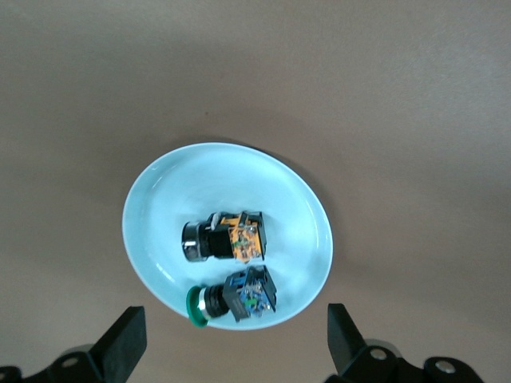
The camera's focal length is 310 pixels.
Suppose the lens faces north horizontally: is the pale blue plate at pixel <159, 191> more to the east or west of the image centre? west
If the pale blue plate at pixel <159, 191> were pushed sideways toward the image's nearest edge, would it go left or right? left
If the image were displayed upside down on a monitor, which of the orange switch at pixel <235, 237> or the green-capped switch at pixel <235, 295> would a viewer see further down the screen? the orange switch
